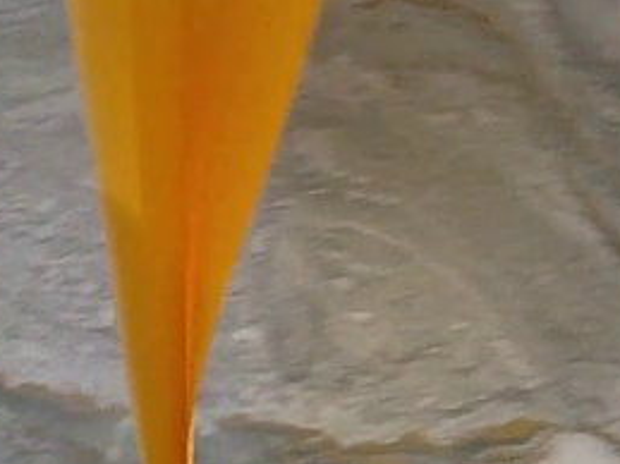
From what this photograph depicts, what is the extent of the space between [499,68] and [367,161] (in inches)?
1.09

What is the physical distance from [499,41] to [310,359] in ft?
0.221

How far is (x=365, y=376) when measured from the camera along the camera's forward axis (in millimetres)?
180

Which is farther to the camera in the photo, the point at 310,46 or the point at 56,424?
the point at 56,424

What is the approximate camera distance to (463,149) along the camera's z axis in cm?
16.9

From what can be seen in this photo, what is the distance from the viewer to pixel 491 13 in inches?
6.49

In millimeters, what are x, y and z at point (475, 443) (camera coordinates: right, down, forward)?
(29, 38, 175)

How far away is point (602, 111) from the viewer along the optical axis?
0.162 meters

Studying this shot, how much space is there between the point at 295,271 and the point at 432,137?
0.036 metres

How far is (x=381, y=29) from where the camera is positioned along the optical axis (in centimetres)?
17.1

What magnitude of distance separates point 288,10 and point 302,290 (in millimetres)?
52

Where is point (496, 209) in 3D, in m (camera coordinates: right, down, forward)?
(0.032, -0.004, 0.169)

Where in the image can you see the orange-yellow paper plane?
(161, 108)

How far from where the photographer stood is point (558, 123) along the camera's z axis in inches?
6.45

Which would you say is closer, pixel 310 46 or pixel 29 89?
pixel 310 46

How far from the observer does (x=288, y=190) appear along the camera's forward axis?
180mm

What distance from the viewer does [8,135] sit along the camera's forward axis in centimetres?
19.8
